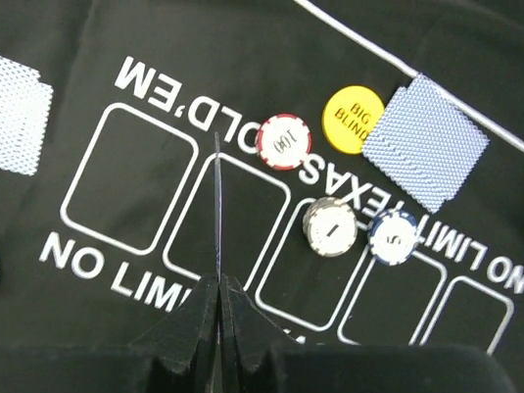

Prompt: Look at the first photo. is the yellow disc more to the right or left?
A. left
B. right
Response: B

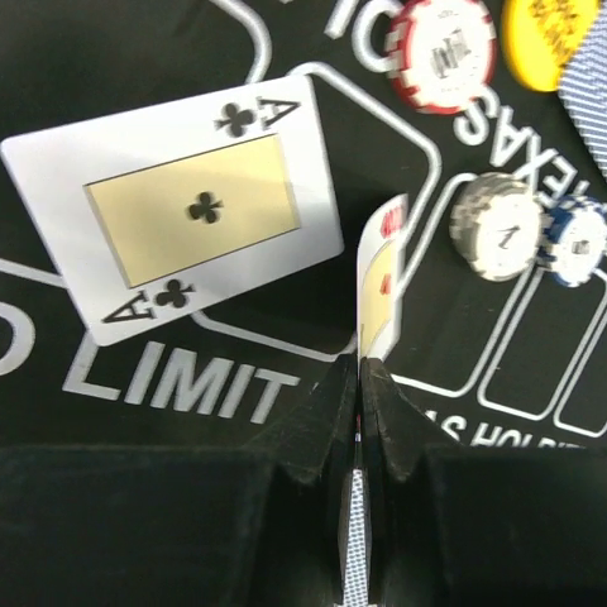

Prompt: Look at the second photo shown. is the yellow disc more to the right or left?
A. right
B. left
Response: A

